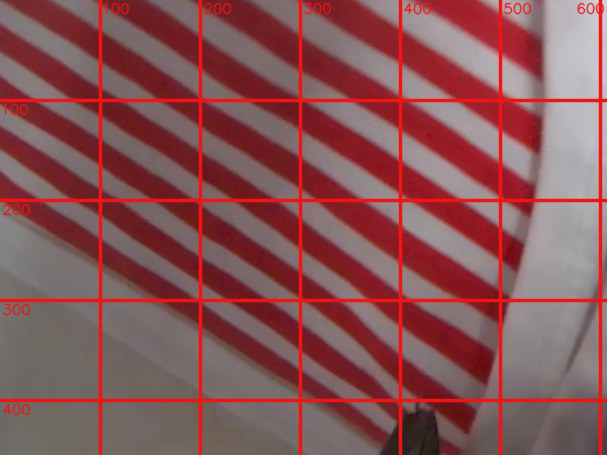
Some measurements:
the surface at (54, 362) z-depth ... 162 millimeters
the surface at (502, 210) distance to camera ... 91 millimeters
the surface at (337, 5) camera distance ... 90 millimeters
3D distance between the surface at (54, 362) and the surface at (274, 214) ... 71 millimeters
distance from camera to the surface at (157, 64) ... 112 millimeters
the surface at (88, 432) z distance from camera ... 168 millimeters
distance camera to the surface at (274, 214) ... 114 millimeters
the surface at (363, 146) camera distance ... 99 millimeters
